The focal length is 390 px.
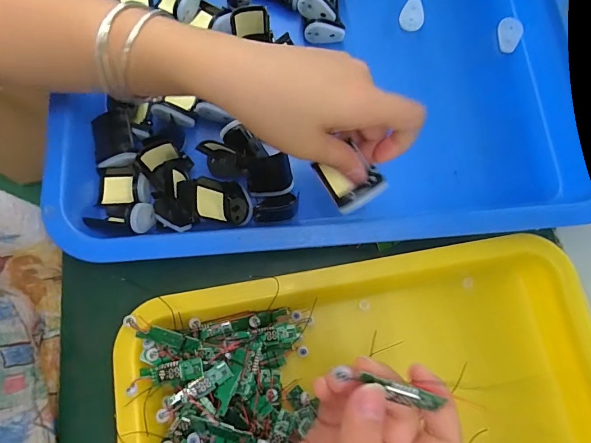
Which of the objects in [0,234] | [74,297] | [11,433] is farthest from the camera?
[74,297]

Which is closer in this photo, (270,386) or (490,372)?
(270,386)

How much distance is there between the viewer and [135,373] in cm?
25.3

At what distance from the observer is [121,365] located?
252 millimetres

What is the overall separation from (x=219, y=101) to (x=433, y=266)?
0.186 meters

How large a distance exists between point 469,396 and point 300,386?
0.131 m

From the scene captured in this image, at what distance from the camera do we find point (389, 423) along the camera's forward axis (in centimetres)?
18.5

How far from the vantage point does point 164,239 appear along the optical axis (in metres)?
0.271

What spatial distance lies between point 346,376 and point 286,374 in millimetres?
123

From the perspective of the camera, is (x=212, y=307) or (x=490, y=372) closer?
(x=212, y=307)

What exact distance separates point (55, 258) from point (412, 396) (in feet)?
0.941

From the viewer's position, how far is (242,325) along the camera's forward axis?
28.9 cm

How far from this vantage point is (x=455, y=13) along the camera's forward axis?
0.407m

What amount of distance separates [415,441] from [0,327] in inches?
9.88

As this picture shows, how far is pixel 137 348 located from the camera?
25.8 cm

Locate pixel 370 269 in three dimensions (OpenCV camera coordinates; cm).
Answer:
(5.4, 3.5, 27.9)

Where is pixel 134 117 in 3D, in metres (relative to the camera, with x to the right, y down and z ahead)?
(-0.132, -0.085, 0.316)

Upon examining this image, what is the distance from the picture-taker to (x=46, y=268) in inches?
12.64

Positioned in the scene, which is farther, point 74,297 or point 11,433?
point 74,297

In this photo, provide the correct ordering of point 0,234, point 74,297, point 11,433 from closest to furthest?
point 11,433
point 0,234
point 74,297

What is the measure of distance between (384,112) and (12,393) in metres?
0.275

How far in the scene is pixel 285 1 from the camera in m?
0.354

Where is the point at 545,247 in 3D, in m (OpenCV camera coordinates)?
(0.185, 0.019, 0.286)
